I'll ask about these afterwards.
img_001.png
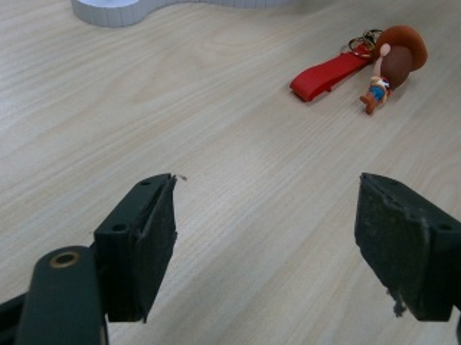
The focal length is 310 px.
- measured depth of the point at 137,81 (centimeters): 21
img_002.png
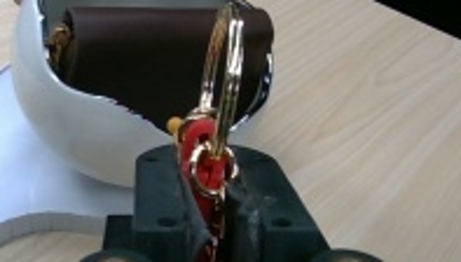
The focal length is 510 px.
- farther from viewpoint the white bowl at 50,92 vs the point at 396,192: point at 396,192
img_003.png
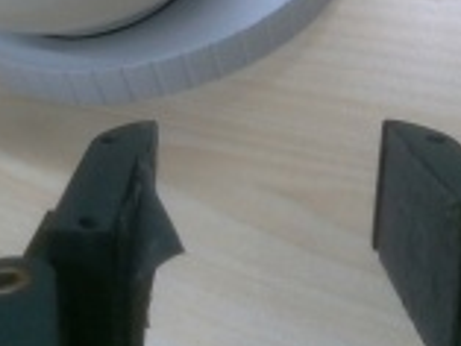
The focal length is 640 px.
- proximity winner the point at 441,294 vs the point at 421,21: point at 441,294
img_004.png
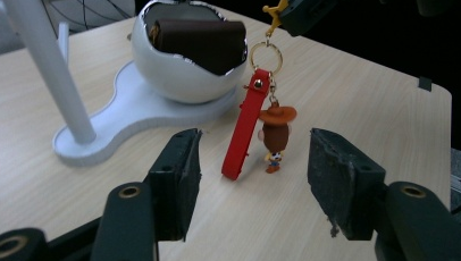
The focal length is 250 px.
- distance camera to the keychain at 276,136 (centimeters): 23
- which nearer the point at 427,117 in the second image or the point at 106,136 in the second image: point at 106,136 in the second image
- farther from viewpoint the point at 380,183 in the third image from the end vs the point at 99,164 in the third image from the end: point at 380,183 in the third image from the end
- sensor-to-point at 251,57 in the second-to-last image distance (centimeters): 22
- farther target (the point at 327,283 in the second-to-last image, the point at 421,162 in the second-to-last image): point at 327,283 in the second-to-last image
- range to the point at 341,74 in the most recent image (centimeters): 43
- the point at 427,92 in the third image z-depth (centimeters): 20
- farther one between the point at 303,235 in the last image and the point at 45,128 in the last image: point at 45,128 in the last image
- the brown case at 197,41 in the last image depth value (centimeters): 26
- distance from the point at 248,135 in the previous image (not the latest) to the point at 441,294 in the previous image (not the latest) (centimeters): 12
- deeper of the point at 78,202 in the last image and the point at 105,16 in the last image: point at 105,16 in the last image
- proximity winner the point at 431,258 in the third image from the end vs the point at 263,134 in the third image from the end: point at 431,258 in the third image from the end
